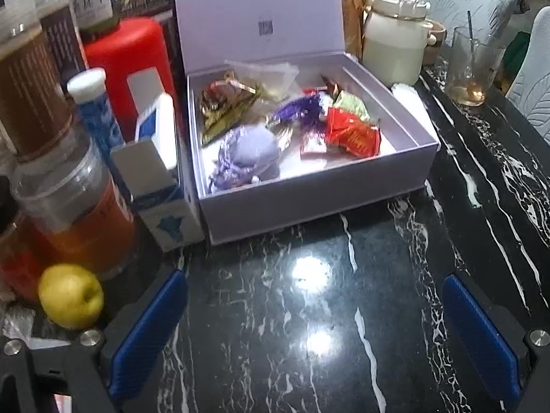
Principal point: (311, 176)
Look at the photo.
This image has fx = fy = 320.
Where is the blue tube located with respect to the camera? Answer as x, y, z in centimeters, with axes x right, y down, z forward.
(-16.6, -5.3, 19.8)
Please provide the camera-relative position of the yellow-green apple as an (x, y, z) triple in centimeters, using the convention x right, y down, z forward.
(-17.6, 8.4, 16.9)
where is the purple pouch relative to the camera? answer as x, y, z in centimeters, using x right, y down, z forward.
(-6.2, -2.4, 28.9)
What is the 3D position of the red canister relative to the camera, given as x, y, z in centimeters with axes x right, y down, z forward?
(-16.8, -10.2, 24.3)
